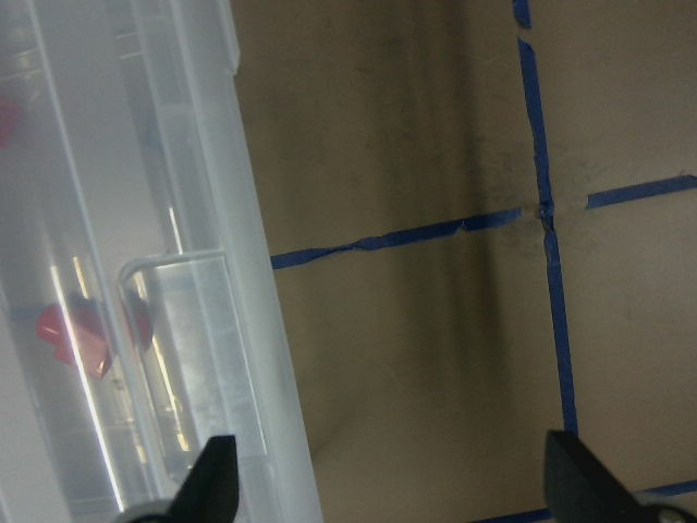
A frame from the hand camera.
Guess how far the surface at (436, 60) is from the lens.
32.7 cm

What's the spatial distance between the surface at (441, 286) and the surface at (672, 470)?
23.7 cm

Camera distance of the surface at (441, 286)?
35.6 cm

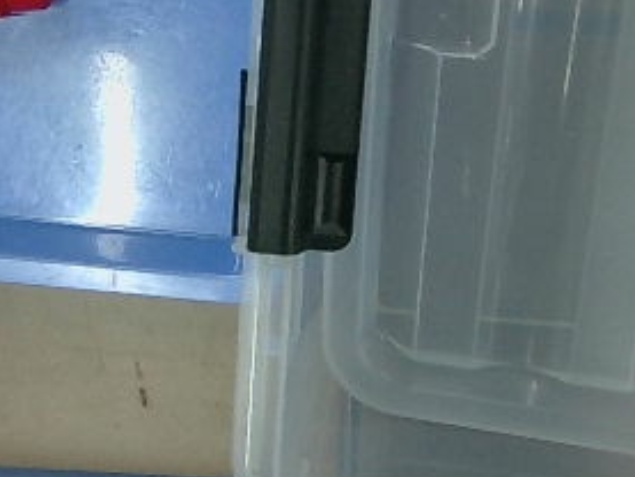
Guess how far the surface at (28, 186) is from the lens.
50.8 cm

What's the spatial distance between the surface at (69, 47) and the surface at (191, 97)?
6.1 cm

Camera distance of the surface at (69, 47)?
49.2 cm

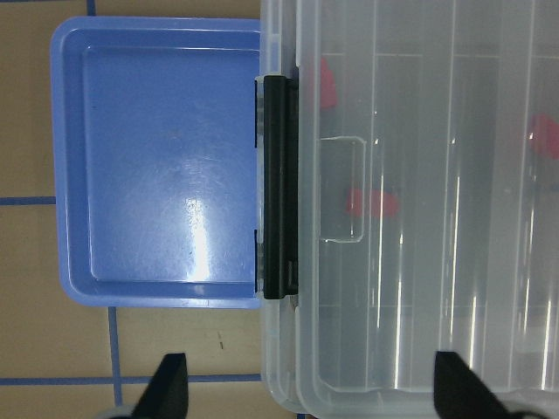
Guess how far the surface at (85, 123) is from the lens.
48.4 cm

What's the spatial distance between the surface at (49, 363) and the surface at (148, 77)?
38.7 cm

Camera distance of the surface at (73, 312)?
51.3 cm

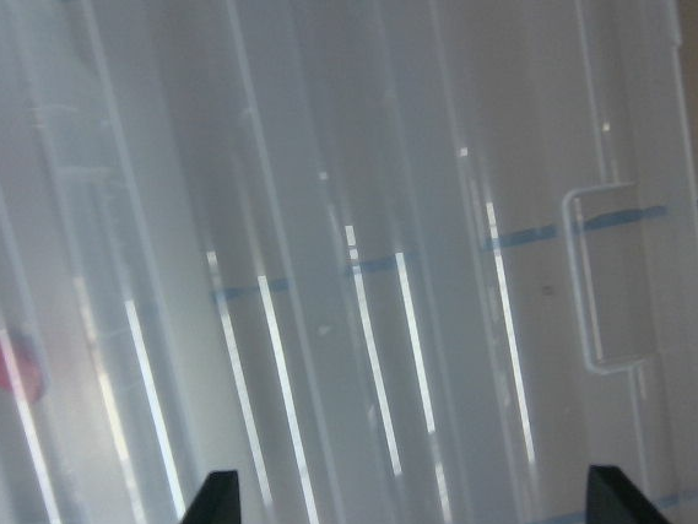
Guess how far the surface at (671, 361) is from the lens.
45.5 cm

What's the spatial distance between the surface at (529, 443) and the surface at (568, 385)?
5.8 cm

Camera distance of the surface at (319, 84)?
44.1 cm

